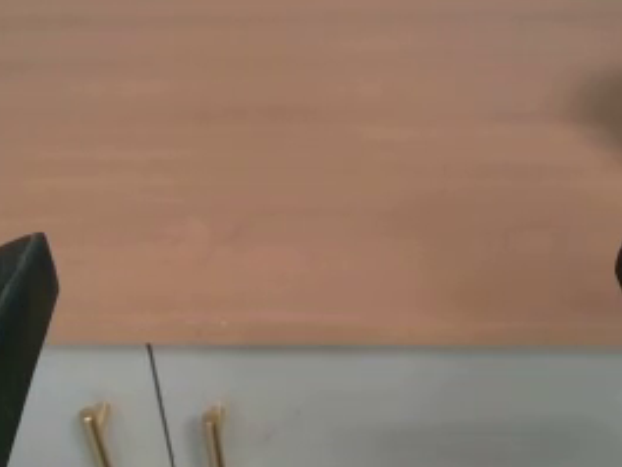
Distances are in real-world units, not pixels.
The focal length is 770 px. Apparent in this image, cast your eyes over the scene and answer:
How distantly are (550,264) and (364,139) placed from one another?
0.645 ft

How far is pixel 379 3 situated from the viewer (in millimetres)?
891

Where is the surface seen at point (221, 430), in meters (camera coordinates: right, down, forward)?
(-0.060, 0.132, 0.501)

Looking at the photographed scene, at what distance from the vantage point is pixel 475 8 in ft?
2.88

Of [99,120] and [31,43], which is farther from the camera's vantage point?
[31,43]

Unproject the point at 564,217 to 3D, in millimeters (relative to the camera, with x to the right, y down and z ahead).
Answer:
(176, -10, 541)

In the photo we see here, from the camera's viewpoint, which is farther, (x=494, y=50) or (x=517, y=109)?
(x=494, y=50)

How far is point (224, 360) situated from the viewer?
1.579 ft

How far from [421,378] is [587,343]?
0.341ft

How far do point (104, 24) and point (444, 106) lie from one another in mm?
393

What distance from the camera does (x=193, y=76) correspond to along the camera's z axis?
2.380 ft

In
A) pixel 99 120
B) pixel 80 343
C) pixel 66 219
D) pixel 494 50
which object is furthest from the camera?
pixel 494 50

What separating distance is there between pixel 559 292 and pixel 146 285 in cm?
25.5

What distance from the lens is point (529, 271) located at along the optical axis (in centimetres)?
49.1

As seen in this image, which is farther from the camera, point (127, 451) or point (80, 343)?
point (127, 451)

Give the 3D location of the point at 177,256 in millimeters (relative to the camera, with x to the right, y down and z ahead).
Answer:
(-88, 16, 500)

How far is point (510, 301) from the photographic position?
1.529 feet

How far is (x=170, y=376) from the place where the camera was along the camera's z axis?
19.38 inches

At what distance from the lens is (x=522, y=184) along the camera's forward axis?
1.888 ft

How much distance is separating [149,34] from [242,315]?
1.511ft

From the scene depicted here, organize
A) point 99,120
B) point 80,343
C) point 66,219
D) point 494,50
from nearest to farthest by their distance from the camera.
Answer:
point 80,343 → point 66,219 → point 99,120 → point 494,50

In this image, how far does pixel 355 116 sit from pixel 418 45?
17.0cm

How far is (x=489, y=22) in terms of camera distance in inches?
33.28
